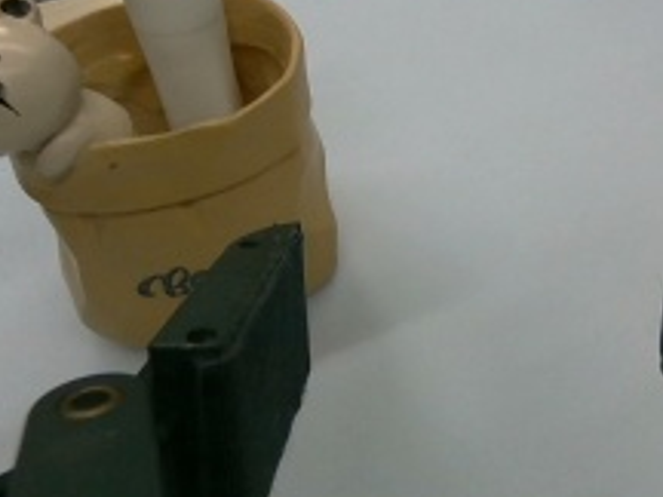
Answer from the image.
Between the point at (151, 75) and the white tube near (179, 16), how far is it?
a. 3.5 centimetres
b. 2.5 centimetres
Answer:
a
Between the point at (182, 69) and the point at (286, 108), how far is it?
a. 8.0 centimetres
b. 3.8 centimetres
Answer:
b
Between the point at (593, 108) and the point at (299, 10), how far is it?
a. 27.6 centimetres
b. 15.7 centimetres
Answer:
b
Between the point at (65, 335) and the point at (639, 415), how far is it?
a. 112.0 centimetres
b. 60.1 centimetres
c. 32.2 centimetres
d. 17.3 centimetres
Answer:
d
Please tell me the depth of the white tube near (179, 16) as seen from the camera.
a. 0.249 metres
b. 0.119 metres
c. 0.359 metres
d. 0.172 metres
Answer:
d
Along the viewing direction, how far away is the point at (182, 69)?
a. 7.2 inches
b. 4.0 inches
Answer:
a
